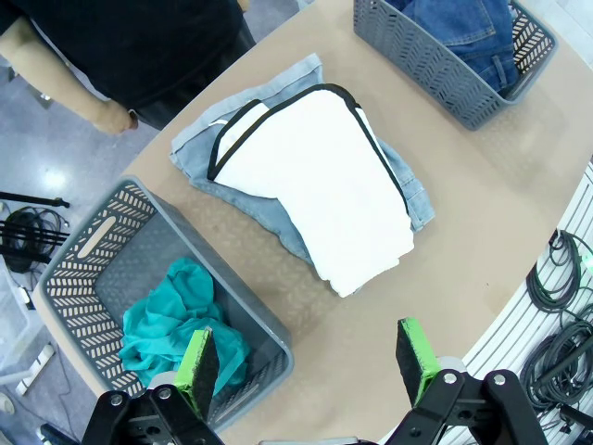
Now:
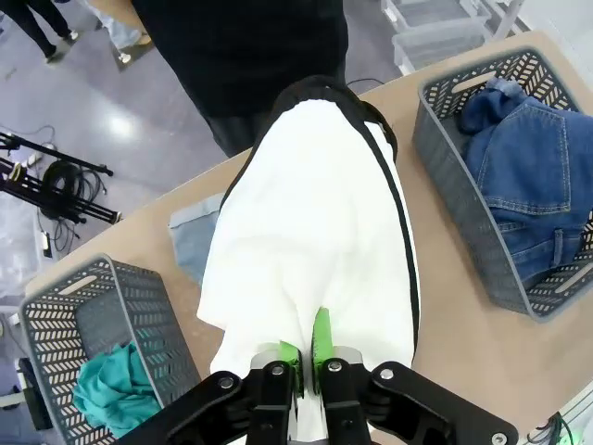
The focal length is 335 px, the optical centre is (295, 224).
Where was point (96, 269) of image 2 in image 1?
[116, 204]
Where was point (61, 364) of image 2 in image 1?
[98, 337]
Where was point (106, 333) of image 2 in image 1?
[134, 290]
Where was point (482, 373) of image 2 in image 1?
[487, 187]
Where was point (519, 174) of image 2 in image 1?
[447, 20]
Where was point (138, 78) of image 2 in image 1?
[64, 111]
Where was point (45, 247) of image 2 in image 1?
[26, 300]
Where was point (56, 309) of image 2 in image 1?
[76, 284]
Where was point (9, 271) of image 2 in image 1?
[0, 342]
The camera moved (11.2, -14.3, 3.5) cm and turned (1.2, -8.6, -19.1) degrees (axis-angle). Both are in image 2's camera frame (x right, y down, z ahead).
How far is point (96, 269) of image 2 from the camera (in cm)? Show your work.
Match in image 1: (116, 204)
Lens distortion: too large to triangulate
Estimated depth ~ 38.9 cm
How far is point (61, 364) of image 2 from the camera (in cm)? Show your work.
Match in image 1: (98, 337)
Lens distortion: too large to triangulate
Estimated depth ~ 40.5 cm
